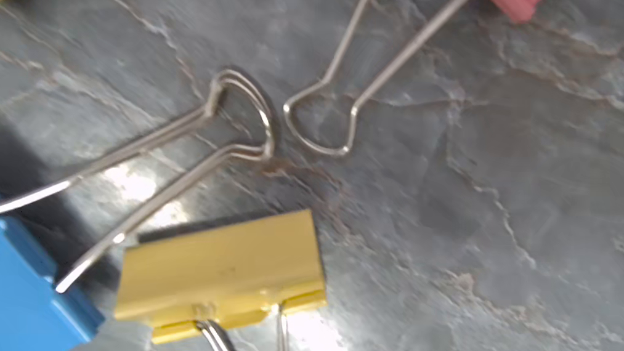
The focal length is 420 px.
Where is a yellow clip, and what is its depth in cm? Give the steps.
Position in the image: (220, 274)
Opposite edges: (117, 300), (320, 258)
Size in the image = sqrt((320 - 117)^2 + (300 - 258)^2) = 207 px
Actual size ≈ 5.1 cm
Distance = focal length * actual size / size in the image = 420 * 5.1 / 207 = 10.3 cm
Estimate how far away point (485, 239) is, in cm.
12.9
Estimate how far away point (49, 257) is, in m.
0.106
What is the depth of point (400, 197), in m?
0.122
